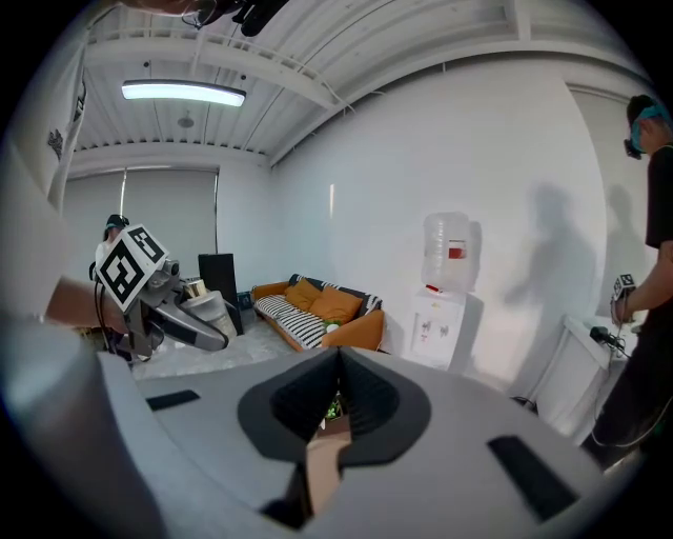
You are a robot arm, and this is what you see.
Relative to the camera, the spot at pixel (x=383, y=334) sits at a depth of 149.5 centimetres.
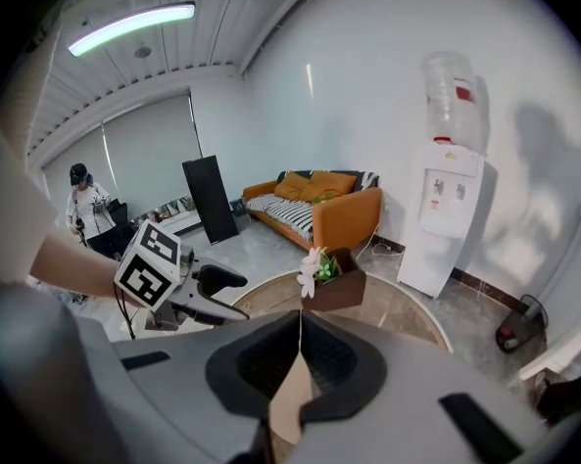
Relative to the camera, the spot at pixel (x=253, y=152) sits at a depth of 279.0 centimetres.
